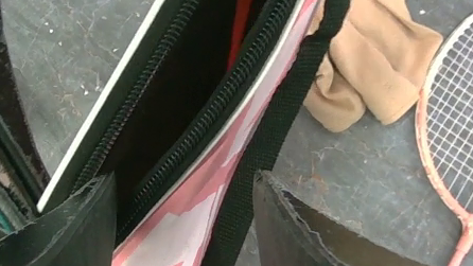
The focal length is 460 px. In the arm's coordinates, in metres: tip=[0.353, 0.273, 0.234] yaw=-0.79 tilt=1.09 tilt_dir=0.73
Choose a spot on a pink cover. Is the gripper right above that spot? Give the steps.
Pink cover: pixel (157, 259)
Going straight down, the gripper lands at: (185, 180)
Error right in the image ≈ -0.008 m
Error up in the image ≈ -0.027 m
Image right, in the arm's axes = (cos(yaw), sin(yaw)) = (cos(-0.79), sin(-0.79)) = (0.704, -0.710)
Image up, in the arm's axes = (-sin(yaw), cos(yaw)) = (0.710, 0.704)
Move = error right × image right + error up × image up = -0.008 × (0.704, -0.710) + (-0.027) × (0.710, 0.704) = (-0.025, -0.013) m
New position = tip + move = (0.353, 0.273) + (-0.025, -0.013) = (0.328, 0.260) m
Length of the move = √((-0.025)² + (-0.013)²) = 0.028 m
Lined up (within 0.02 m)? 0.028 ≥ 0.02, so no
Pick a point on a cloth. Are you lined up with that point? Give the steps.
Cloth: pixel (372, 71)
Going straight down, the gripper lands at: (185, 180)
Error right in the image ≈ 0.163 m
Error up in the image ≈ 0.102 m
Image right, in the arm's axes = (cos(yaw), sin(yaw)) = (cos(-0.79), sin(-0.79)) = (0.704, -0.710)
Image up, in the arm's axes = (-sin(yaw), cos(yaw)) = (0.710, 0.704)
Move = error right × image right + error up × image up = 0.163 × (0.704, -0.710) + 0.102 × (0.710, 0.704) = (0.187, -0.044) m
New position = tip + move = (0.353, 0.273) + (0.187, -0.044) = (0.540, 0.229) m
Length of the move = √(0.187² + (-0.044)²) = 0.192 m
Lined up (within 0.02 m)? 0.192 ≥ 0.02, so no
